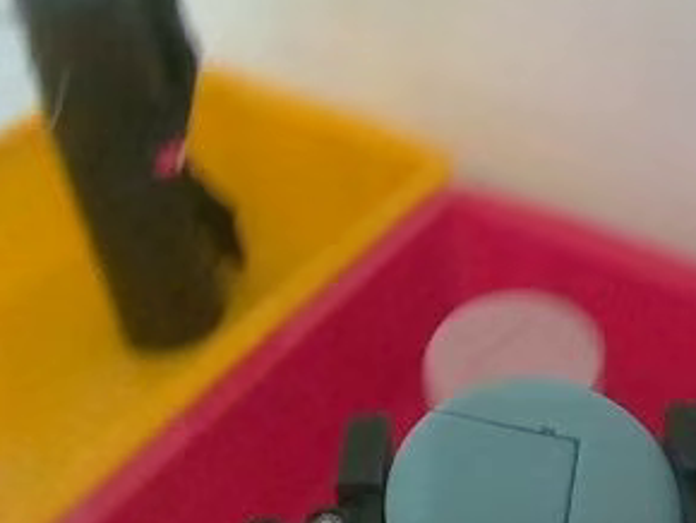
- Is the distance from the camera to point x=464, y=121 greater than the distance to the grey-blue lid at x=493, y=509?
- yes
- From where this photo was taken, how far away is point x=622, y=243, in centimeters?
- 30.9 centimeters
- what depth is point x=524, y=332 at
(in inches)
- 10.5 inches
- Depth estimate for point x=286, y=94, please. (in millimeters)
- 407 millimeters
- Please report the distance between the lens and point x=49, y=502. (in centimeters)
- 25.9 centimeters
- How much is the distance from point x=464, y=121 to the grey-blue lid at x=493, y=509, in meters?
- 0.307 meters
